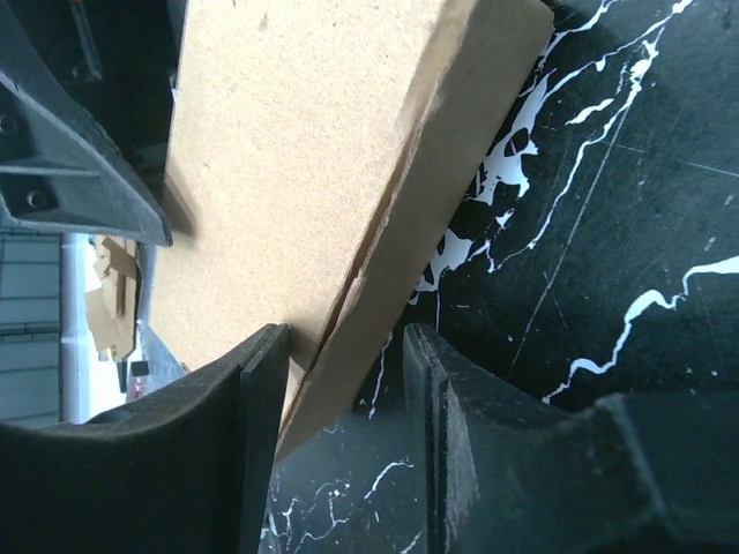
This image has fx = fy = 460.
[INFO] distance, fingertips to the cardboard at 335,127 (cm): 6.4
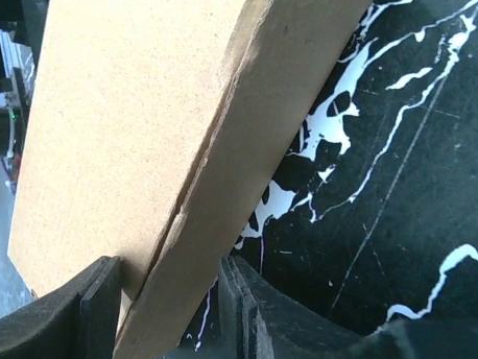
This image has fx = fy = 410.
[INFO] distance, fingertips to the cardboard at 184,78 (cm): 6.6
